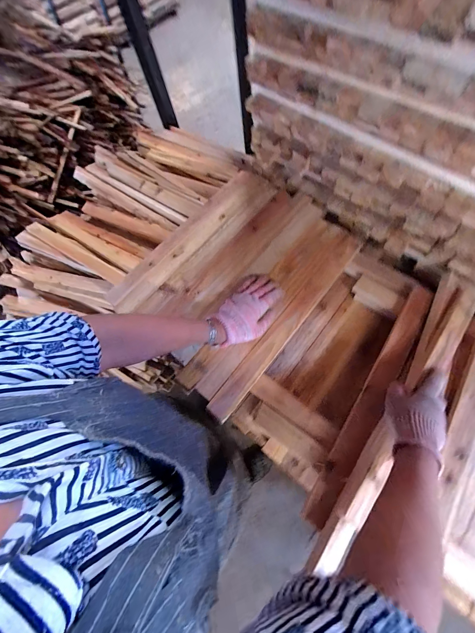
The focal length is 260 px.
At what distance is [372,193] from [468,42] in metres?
0.260

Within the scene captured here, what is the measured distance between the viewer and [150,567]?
0.148m

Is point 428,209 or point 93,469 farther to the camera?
point 428,209

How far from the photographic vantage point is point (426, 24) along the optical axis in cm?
32.6

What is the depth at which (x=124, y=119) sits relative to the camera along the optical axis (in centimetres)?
194.7

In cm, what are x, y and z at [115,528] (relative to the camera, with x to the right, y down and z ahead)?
(-8.1, 14.1, 17.2)

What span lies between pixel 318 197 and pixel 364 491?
0.623 metres

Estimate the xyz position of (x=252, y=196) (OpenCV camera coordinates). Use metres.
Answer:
(0.039, -0.320, 0.684)

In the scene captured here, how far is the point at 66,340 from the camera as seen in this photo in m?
0.303

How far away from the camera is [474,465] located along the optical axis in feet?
1.547

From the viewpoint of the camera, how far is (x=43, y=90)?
65.96 inches

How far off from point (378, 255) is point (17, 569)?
2.504ft

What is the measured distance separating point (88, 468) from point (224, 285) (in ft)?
1.463

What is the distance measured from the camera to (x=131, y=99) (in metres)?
1.972

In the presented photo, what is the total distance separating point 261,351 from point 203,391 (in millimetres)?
136

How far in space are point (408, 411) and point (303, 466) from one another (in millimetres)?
219

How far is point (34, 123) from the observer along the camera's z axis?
134.8cm

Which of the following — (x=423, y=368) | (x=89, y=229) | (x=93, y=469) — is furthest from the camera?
(x=89, y=229)

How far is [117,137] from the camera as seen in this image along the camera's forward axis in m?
1.892

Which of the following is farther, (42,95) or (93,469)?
(42,95)

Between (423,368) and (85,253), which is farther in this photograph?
(85,253)

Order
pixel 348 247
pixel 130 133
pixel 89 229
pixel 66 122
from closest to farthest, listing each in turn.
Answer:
1. pixel 348 247
2. pixel 89 229
3. pixel 66 122
4. pixel 130 133

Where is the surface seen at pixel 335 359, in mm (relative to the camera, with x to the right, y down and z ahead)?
(217, 95, 568)
